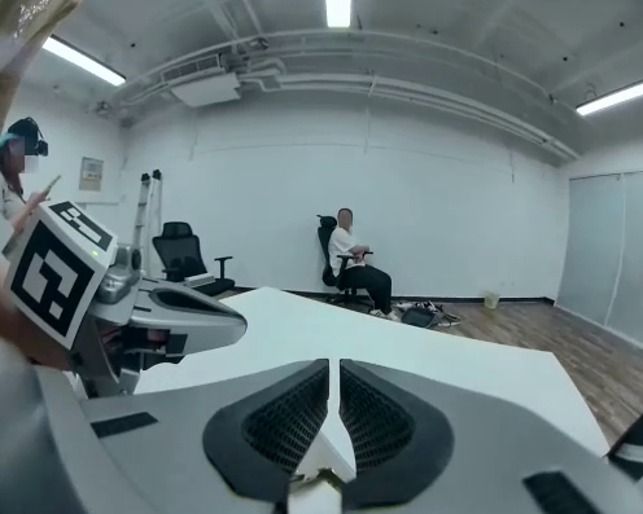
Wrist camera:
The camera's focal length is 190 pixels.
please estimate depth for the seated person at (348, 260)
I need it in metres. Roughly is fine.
2.13 metres

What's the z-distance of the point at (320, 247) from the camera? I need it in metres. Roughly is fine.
2.56 metres

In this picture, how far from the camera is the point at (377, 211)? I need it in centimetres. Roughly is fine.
243 centimetres

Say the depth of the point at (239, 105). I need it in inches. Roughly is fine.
91 inches

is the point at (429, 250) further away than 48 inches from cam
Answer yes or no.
yes

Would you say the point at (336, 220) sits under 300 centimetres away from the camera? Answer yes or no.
yes

